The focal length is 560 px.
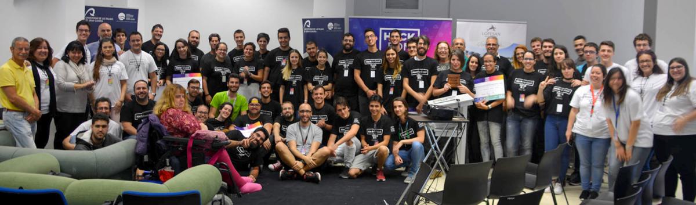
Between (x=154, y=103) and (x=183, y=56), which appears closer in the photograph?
(x=154, y=103)

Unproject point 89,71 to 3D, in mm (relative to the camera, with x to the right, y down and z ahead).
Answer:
(-2633, -318, 5676)

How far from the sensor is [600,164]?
196 inches

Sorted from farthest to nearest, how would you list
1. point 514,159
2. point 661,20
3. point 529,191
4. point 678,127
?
point 661,20
point 529,191
point 678,127
point 514,159

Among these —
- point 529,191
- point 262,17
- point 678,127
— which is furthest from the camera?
point 262,17

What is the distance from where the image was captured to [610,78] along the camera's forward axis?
4520 millimetres

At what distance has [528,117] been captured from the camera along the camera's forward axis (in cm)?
581

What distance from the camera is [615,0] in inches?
377

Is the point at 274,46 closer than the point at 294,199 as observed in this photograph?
No

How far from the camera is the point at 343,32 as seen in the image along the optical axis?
7.99 metres

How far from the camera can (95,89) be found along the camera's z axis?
579 centimetres

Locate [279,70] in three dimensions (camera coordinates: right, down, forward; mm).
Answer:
(-878, -408, 7133)

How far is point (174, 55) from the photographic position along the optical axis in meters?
7.09

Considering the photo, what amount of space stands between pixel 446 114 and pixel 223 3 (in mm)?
5881

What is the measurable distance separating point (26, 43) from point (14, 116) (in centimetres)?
64

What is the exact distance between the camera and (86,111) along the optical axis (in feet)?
19.2

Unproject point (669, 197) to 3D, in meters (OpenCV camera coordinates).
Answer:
(2.01, 0.60, 3.49)

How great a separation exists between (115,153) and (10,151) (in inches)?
26.1

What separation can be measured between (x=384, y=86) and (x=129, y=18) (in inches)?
153

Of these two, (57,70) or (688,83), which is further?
(57,70)

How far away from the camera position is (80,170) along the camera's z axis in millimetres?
3654

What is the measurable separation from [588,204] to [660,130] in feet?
5.11

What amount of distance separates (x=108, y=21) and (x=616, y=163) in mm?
6574
